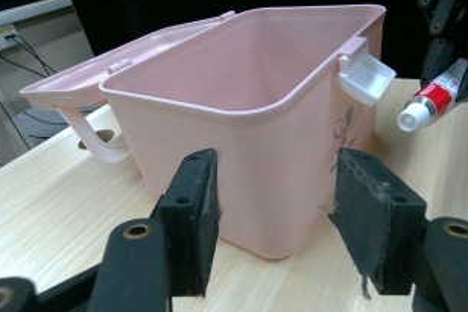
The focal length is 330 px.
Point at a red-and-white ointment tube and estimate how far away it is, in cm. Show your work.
Pixel: (429, 105)
Opposite edges: (427, 85), (447, 112)
Size in the image = √((447 - 427)² + (112 - 85)²) = 34 px
Physical size ≈ 2.2 cm
Depth = focal length · physical size / size in the image = 330 · 2.2 / 34 = 21.4 cm
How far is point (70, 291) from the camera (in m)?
0.07
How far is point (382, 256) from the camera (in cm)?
7.5
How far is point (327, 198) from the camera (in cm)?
27.7
